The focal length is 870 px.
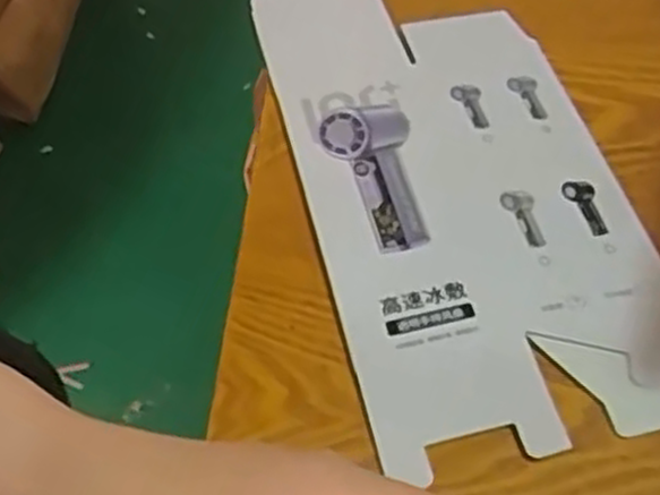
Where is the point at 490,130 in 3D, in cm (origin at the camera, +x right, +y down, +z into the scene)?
(7.6, -5.5, 40.9)

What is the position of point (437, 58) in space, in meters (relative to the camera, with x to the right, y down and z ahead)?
(0.055, -0.096, 0.440)

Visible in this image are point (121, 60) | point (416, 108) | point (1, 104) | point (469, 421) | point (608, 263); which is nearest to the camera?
point (469, 421)

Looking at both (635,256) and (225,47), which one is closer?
(635,256)

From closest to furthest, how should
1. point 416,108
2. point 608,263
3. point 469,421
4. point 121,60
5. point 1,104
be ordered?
point 469,421
point 608,263
point 416,108
point 1,104
point 121,60

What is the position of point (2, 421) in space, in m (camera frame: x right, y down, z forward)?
(-0.085, 0.045, 0.231)

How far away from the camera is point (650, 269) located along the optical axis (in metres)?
0.362

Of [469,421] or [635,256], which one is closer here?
[469,421]

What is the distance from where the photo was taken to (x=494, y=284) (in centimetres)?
35.5

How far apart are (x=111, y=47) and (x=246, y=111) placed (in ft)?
0.969

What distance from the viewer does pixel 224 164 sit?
4.852 ft

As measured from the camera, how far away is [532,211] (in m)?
0.380

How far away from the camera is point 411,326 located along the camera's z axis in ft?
1.136

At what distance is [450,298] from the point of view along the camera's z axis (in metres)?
0.353

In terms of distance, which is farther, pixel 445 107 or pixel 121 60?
pixel 121 60

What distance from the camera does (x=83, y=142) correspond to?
4.966ft

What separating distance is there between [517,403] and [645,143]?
0.161m

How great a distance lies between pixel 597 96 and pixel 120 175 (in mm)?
1169

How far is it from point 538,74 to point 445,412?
19.2 cm

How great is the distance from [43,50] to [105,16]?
13.3 centimetres

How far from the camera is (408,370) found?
33.7cm

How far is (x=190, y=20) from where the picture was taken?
154.8 centimetres

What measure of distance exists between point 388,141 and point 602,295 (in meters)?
0.121
